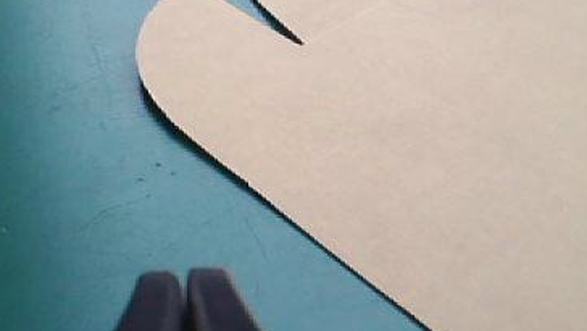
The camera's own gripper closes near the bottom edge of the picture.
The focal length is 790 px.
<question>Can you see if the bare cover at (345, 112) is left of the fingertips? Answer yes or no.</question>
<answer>no</answer>
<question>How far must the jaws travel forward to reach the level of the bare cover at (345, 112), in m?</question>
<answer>Around 0.293 m forward.</answer>
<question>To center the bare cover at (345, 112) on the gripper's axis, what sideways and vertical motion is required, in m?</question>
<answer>It's 0.090 m right and 0.073 m down in the gripper's frame.</answer>
